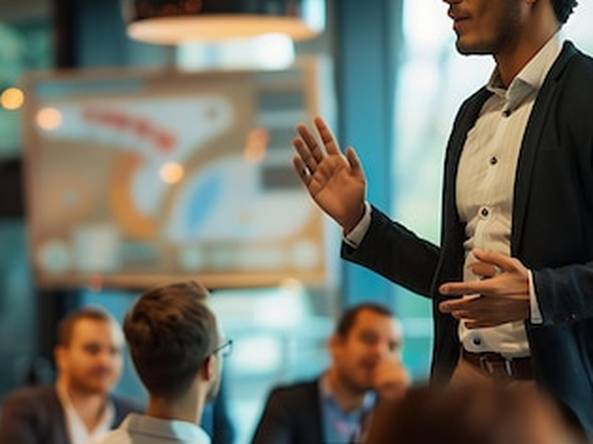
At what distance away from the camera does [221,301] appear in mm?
7900

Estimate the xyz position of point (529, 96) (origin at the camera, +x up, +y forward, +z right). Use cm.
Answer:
(19, 264, 35)

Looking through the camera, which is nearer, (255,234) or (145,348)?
(145,348)

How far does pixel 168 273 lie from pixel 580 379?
534 cm

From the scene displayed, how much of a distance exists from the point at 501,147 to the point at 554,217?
6.5 inches

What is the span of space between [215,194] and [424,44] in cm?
111

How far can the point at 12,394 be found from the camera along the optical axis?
562 cm

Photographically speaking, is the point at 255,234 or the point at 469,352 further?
the point at 255,234

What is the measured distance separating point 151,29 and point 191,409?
9.32ft

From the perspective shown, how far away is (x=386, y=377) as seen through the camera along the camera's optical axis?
5.48 meters

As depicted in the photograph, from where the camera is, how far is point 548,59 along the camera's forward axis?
8.61 ft

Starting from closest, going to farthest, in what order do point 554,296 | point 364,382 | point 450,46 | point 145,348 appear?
point 554,296 → point 145,348 → point 364,382 → point 450,46

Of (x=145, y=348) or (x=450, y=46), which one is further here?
(x=450, y=46)

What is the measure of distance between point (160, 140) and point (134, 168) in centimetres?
19

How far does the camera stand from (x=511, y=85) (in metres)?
2.65

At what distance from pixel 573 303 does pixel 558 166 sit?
24cm

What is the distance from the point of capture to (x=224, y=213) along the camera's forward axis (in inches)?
297

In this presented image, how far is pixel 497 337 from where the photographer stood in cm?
260

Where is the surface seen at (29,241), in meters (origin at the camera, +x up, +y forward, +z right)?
(-0.09, 8.10, -1.23)

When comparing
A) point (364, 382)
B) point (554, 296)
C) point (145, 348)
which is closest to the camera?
point (554, 296)

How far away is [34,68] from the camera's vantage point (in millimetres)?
8623

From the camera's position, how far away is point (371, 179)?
729 cm

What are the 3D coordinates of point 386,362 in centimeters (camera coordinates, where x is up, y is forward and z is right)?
(-44, 553, 28)
